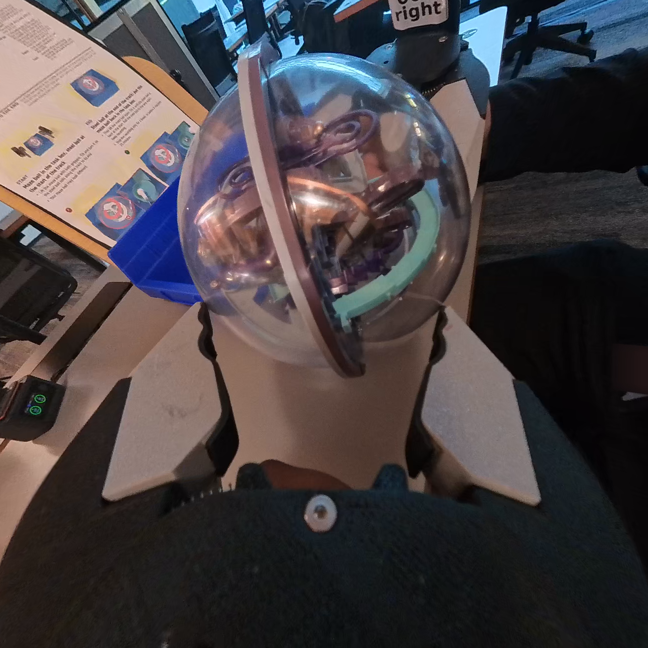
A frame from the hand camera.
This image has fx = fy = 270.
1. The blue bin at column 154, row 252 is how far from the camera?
about 16.0 in
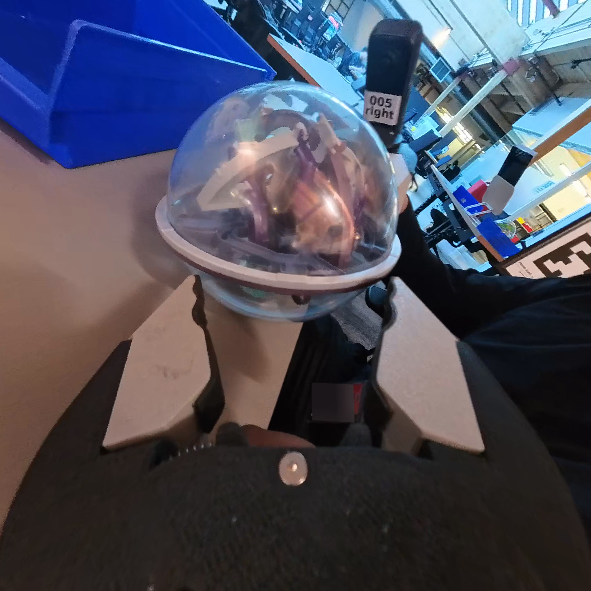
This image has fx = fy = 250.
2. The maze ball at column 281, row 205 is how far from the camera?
about 4.6 in
